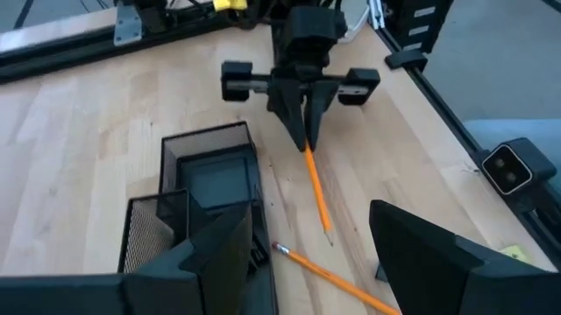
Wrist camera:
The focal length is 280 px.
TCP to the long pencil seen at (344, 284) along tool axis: 11.9 centimetres
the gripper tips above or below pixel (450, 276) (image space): above
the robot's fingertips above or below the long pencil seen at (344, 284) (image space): above
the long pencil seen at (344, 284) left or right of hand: right
